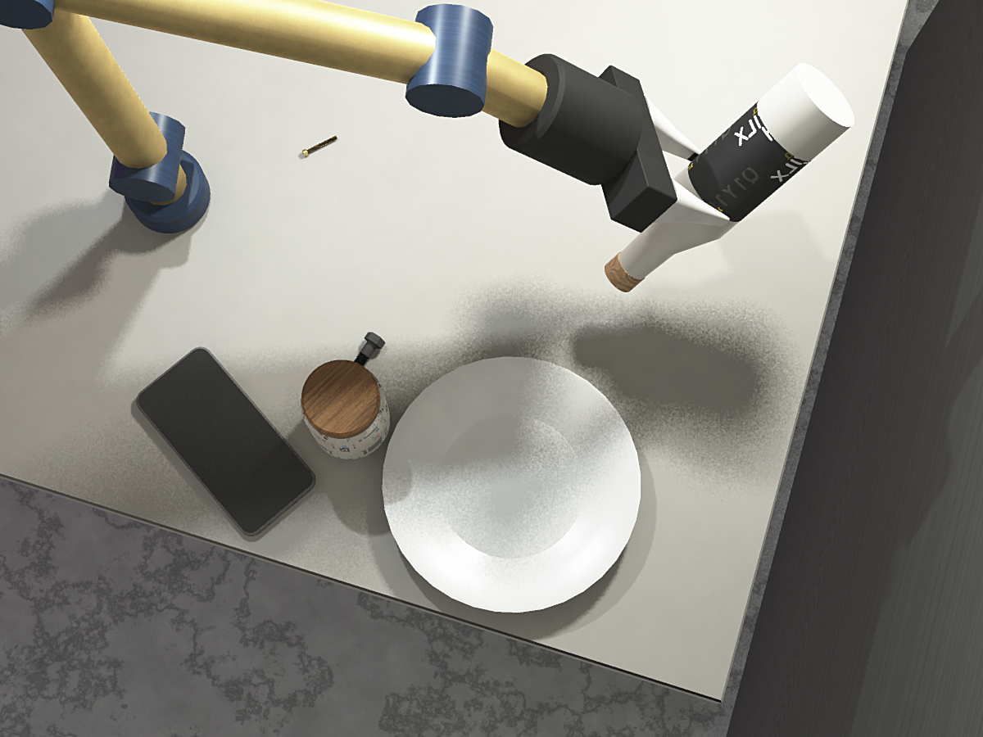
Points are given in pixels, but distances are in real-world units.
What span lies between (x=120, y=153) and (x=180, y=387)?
0.211m

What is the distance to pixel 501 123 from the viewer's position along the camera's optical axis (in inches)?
41.37

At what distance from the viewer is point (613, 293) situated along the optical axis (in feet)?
4.169

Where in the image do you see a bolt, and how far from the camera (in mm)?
[369,347], 1245 mm

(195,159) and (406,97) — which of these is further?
(195,159)

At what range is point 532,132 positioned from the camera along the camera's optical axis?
1017 millimetres

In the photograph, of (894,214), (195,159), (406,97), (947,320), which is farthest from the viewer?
(894,214)

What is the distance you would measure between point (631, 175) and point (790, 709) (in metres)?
0.812

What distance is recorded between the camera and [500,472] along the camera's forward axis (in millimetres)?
1228

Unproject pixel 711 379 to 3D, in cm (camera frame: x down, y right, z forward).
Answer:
(0.9, 18.8, 125.3)

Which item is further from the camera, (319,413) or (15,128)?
(15,128)

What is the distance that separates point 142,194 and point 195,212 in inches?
2.68

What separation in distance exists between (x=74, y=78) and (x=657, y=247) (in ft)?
1.506

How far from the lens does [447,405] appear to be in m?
1.231

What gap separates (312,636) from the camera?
203.4 centimetres

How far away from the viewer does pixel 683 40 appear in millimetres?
1328

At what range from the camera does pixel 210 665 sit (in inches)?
79.70

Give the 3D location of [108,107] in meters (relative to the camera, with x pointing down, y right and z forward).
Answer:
(-0.189, -0.278, 1.061)

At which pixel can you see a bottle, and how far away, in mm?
(744, 167), 1092 mm
